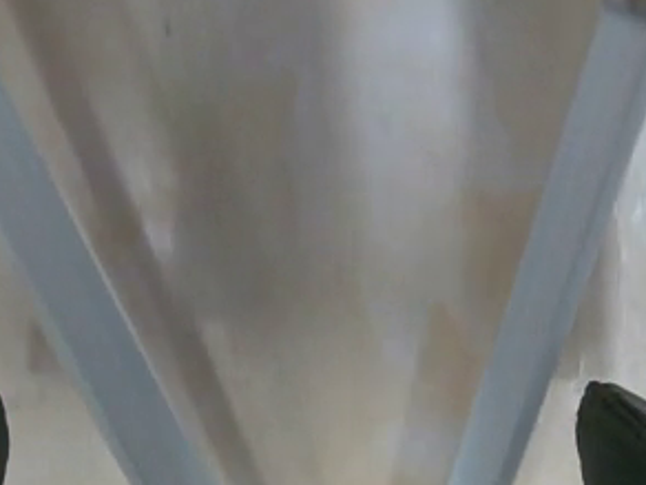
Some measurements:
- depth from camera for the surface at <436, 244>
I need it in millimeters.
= 149
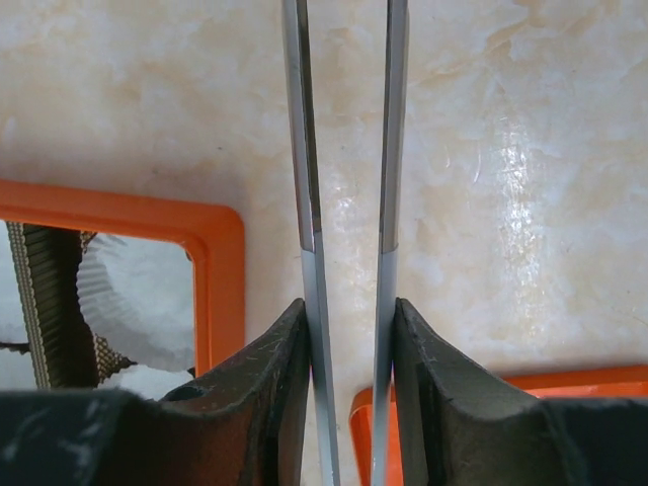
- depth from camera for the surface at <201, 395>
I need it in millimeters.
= 71
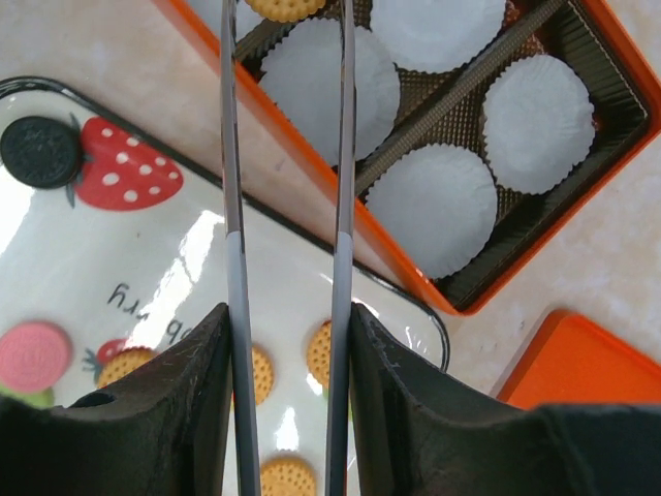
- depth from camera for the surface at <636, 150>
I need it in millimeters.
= 297
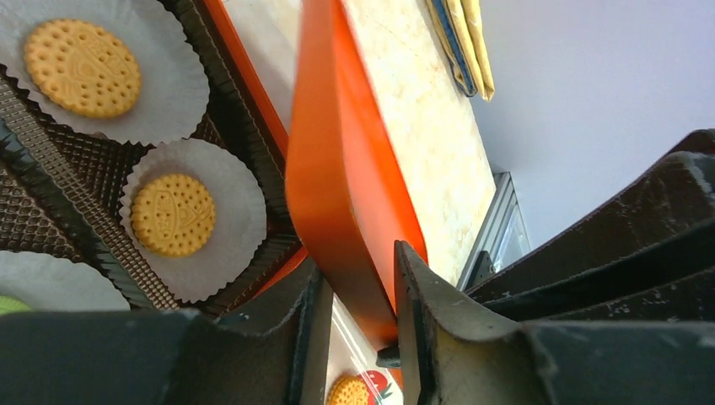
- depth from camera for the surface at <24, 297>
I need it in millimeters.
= 161
